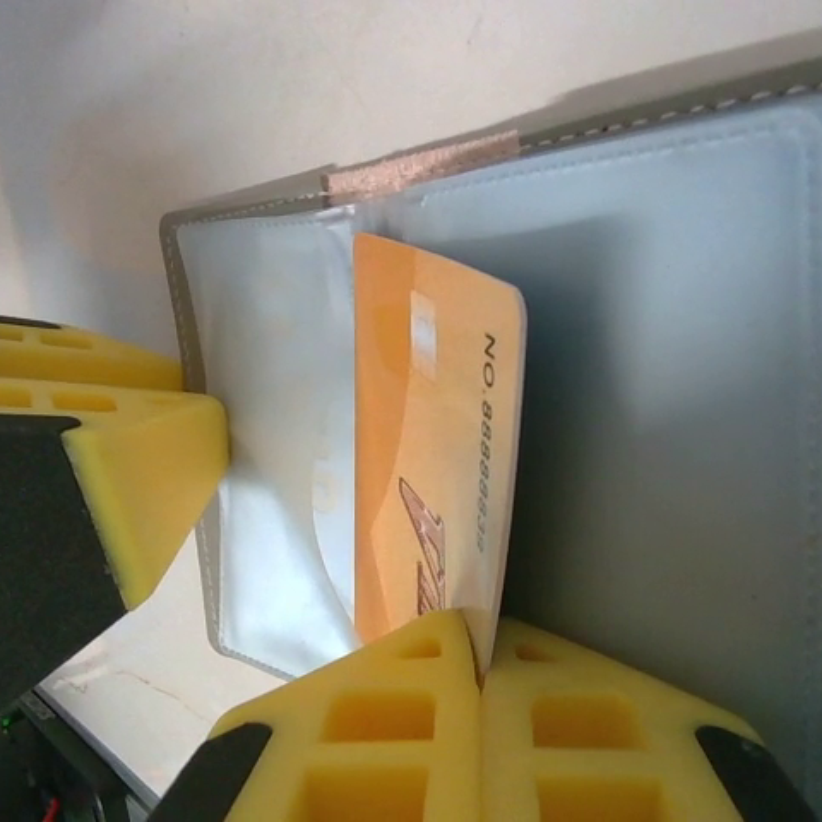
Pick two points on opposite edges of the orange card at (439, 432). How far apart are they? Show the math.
Physical size ≈ 4.6 cm
Opposite edges: (439, 256), (439, 610)
Size in the image = 610 - 256 = 354 px
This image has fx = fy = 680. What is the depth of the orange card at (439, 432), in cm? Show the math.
Distance from the camera = focal length * physical size / size in the image = 680 * 4.6 / 354 = 8.8 cm
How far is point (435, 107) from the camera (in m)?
0.095
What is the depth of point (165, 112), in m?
0.144
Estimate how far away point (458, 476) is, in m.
0.083
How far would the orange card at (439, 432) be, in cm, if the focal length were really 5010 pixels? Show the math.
Distance from the camera = focal length * physical size / size in the image = 5010 * 4.6 / 354 = 65.1 cm
